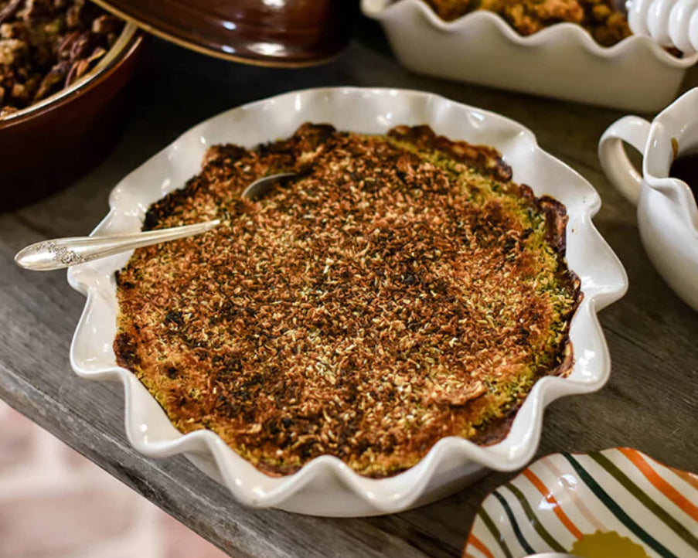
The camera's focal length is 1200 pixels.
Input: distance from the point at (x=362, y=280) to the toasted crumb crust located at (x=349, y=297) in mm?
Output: About 15 mm
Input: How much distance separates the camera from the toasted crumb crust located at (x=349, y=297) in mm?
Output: About 650 mm
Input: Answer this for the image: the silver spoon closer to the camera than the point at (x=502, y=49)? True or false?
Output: True
